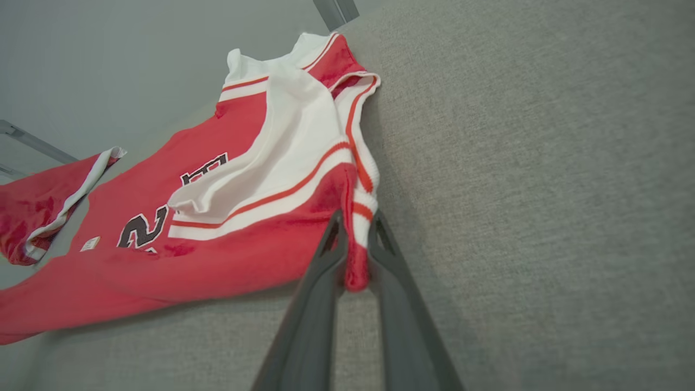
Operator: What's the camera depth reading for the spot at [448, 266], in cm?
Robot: 12.3
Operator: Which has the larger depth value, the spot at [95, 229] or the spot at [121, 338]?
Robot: spot at [95, 229]
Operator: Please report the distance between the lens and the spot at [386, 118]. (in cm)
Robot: 18.5
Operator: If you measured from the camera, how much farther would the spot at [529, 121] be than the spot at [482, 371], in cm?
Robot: 3.7
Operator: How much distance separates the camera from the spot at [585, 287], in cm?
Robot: 9.8
